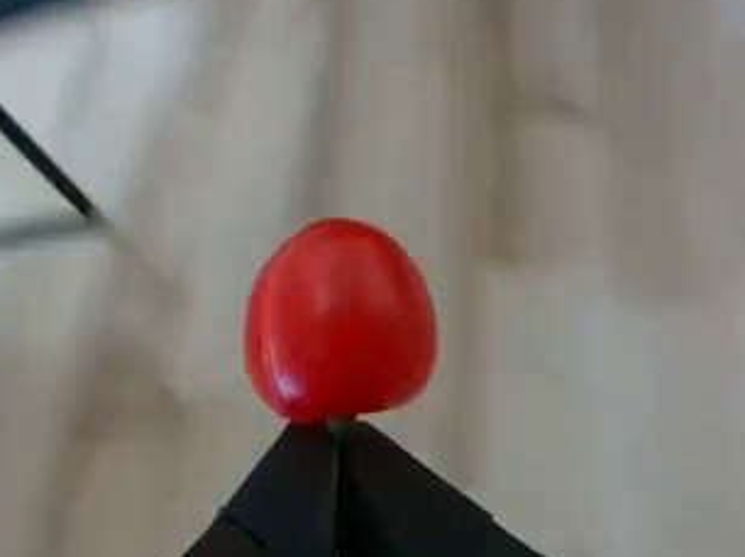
Any idea how wide the small red fruit at x=340, y=313 is?
1: 0.044 m 2: 0.024 m
Answer:
2: 0.024 m
distance camera the small red fruit at x=340, y=313
1: 0.099 m 2: 0.053 m
Answer:
1: 0.099 m
